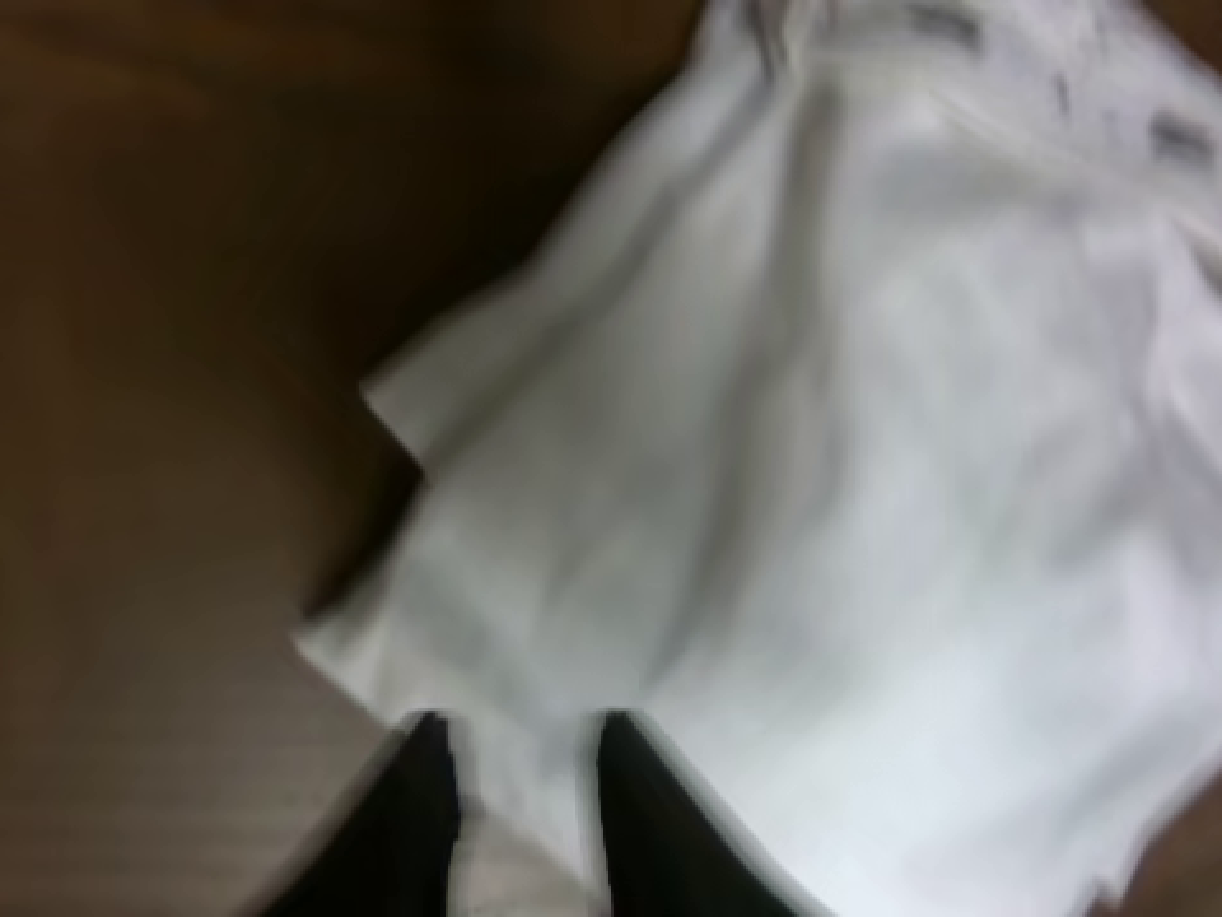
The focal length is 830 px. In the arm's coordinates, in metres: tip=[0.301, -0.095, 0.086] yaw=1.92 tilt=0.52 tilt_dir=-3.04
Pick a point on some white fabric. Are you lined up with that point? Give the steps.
White fabric: pixel (869, 434)
Where the gripper would land: (465, 624)
Offset right in the picture: about 0.093 m
Offset up in the picture: about 0.045 m
Picture right, in the arm's axes = (cos(yaw), sin(yaw)) = (cos(1.92), sin(1.92)) = (-0.342, 0.940)
Picture up, in the arm's axes = (-sin(yaw), cos(yaw)) = (-0.940, -0.342)
Move = offset right * picture right + offset up * picture up = 0.093 * (-0.342, 0.940) + 0.045 * (-0.940, -0.342) = (-0.074, 0.072) m
New position = tip + move = (0.301, -0.095) + (-0.074, 0.072) = (0.227, -0.023) m
Length of the move = sqrt((-0.074)^2 + 0.072^2) = 0.103 m
Lined up (within 0.02 m)? 0.103 >= 0.02, so no
